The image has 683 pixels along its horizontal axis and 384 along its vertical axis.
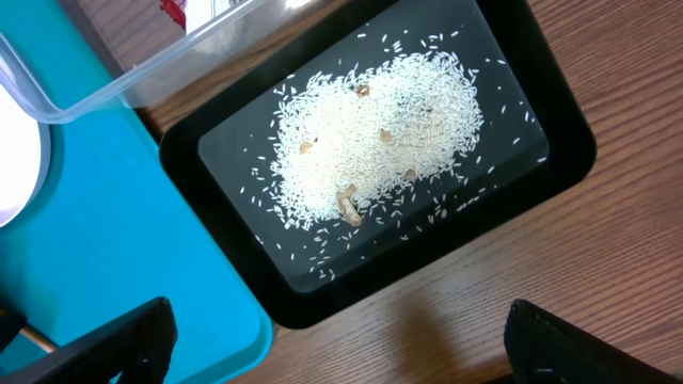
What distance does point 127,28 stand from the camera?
277mm

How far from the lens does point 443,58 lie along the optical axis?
0.265 m

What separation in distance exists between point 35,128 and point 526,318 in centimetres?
35.6

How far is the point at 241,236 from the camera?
0.984 ft

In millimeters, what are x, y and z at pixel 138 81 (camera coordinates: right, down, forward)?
(-114, -62, 195)

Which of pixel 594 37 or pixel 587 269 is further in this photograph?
pixel 587 269

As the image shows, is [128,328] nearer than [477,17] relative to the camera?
Yes

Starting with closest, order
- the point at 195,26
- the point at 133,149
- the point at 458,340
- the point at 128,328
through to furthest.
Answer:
the point at 128,328 < the point at 195,26 < the point at 133,149 < the point at 458,340

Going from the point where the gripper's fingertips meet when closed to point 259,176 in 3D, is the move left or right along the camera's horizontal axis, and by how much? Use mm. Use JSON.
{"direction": "left", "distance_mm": 67}

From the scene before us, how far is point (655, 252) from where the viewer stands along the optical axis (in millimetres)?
292

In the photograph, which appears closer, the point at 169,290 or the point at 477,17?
the point at 477,17

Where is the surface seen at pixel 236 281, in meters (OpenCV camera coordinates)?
(-0.094, 0.083, 0.317)

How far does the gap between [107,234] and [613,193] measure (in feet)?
1.448

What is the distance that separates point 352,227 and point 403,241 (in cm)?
4.6

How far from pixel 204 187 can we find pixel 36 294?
0.214 m

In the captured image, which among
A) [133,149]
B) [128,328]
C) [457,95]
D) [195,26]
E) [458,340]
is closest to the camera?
[128,328]

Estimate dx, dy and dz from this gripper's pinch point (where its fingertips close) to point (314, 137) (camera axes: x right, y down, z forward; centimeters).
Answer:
(-2.0, -7.8, 18.9)

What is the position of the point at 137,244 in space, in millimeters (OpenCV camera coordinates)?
(-185, 50, 316)

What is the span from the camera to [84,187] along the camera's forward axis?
0.307 metres

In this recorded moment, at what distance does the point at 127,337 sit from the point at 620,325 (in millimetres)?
392

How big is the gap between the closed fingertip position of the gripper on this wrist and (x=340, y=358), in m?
0.270

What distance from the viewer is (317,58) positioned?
271mm

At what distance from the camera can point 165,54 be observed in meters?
0.184

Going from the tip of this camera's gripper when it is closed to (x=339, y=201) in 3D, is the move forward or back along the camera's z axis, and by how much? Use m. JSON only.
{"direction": "forward", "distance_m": 0.199}

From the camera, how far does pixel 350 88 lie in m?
0.274

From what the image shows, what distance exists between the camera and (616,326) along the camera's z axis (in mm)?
310

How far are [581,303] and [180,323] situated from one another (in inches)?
14.59
